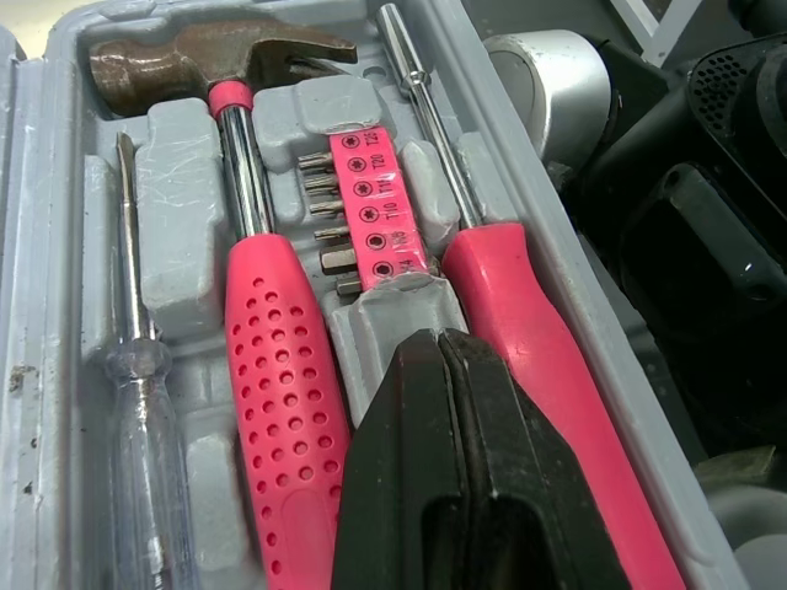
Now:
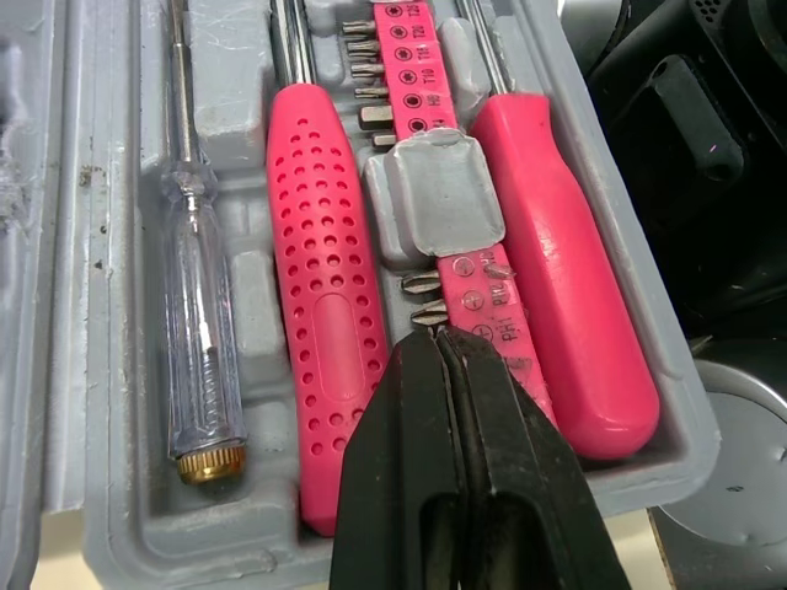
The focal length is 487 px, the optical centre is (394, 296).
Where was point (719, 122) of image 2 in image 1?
[751, 237]
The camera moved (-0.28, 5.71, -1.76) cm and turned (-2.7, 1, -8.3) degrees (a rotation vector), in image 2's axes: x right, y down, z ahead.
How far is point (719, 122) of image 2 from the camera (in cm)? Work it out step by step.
Match in image 1: (751, 237)
Lens distortion: small
Corrected for the turn = (751, 237) rotated by (2.7, -1, 8.3) degrees = (746, 266)
Parallax in y = 266 − 122 = 144 px
Pixels from centre = 266 − 296 = -30 px
Depth = (focal length × move down − pixels from centre × move ahead) / parallax = (487 × 5.71 − (-30) × (-1.76)) / 144 = (2780.77 − 52.8) / 144 = 2727.97 / 144 = 18.9 cm
